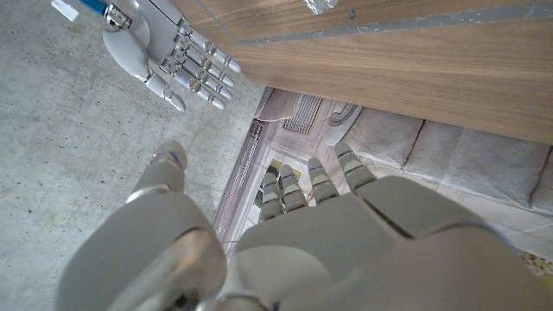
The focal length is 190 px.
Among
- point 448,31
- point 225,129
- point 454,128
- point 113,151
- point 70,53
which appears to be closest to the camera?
point 448,31

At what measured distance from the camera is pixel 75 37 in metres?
0.563

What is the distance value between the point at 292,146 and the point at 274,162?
98mm

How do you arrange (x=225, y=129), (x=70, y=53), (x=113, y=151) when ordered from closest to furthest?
(x=70, y=53), (x=113, y=151), (x=225, y=129)

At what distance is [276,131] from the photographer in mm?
804

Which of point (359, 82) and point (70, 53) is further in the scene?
point (70, 53)

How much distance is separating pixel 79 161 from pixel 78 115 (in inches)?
5.78

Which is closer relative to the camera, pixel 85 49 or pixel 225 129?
pixel 85 49

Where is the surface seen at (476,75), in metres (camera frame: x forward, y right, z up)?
(0.281, 0.298, 0.114)

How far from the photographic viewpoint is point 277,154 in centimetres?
76.2

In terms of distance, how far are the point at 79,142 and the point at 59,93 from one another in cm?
14.2

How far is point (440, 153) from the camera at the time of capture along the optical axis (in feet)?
1.364

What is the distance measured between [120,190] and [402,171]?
0.956 metres

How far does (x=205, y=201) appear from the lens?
3.284 ft

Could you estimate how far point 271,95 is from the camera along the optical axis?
2.857 feet

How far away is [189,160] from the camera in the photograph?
34.70 inches

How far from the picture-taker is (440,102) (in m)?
0.371

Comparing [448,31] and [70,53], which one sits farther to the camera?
[70,53]

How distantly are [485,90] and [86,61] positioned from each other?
963 millimetres

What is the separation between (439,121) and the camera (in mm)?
428

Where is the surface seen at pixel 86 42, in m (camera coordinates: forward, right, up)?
(0.578, -0.558, 0.325)

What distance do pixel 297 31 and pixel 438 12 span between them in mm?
245

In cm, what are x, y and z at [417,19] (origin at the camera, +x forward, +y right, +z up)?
(25.4, 19.2, 17.1)
